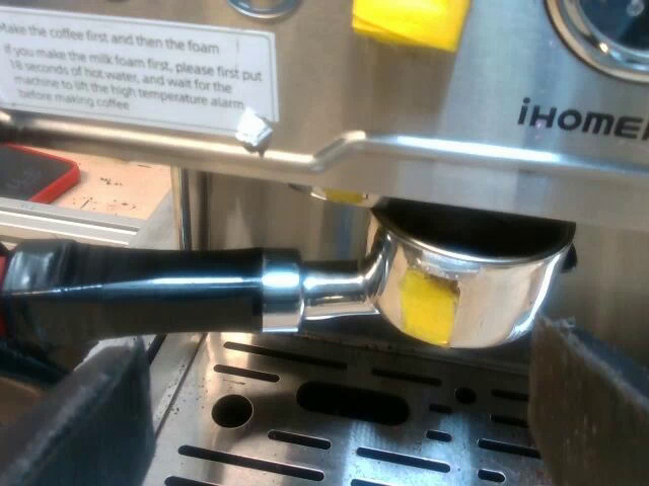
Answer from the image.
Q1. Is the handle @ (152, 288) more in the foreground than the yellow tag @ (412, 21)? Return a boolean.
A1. false

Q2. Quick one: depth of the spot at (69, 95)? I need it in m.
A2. 0.149 m

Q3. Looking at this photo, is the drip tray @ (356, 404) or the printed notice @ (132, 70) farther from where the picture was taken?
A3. the drip tray

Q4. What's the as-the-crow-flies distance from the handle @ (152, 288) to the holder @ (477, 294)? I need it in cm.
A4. 10.2 cm

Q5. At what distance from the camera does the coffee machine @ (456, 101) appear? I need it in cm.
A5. 13.6 cm

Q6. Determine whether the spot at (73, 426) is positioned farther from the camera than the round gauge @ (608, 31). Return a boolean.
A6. false

